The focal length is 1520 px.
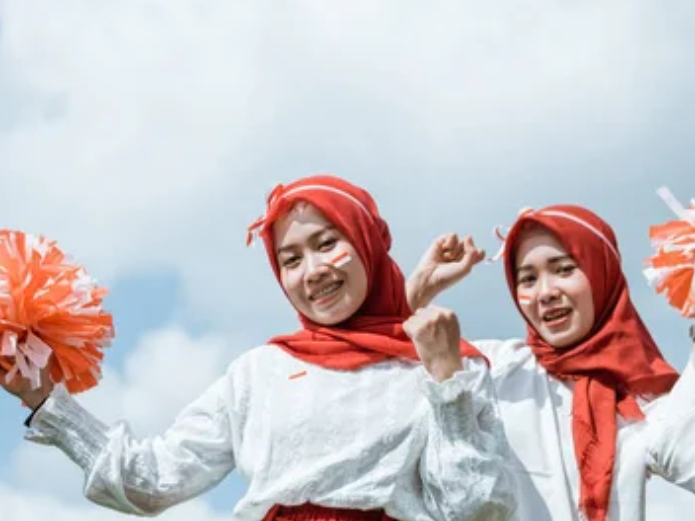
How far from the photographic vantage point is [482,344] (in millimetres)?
4112

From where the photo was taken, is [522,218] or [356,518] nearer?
[356,518]

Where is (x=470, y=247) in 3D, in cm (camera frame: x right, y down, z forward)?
(30, -3, 373)

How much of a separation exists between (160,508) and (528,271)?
1.17 meters

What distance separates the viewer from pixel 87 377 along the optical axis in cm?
363

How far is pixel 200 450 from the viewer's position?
11.8 feet

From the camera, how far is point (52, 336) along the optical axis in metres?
3.55

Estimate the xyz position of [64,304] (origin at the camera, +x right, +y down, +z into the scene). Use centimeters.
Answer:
(-67, 10, 355)

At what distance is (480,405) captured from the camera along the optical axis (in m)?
3.35

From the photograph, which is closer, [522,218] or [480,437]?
[480,437]

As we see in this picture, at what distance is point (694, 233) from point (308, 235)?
1.08m

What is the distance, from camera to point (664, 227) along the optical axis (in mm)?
4113

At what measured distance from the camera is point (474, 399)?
3321 mm

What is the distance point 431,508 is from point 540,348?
814mm

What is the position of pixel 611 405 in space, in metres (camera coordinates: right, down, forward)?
(0.67, 0.37, 3.89)

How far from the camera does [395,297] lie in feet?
12.1

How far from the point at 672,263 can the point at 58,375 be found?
1.64 meters

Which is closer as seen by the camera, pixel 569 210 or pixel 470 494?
pixel 470 494

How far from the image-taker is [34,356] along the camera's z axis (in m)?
3.49

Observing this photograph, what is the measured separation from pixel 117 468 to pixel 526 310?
1.21m

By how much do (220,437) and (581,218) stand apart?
3.77 ft
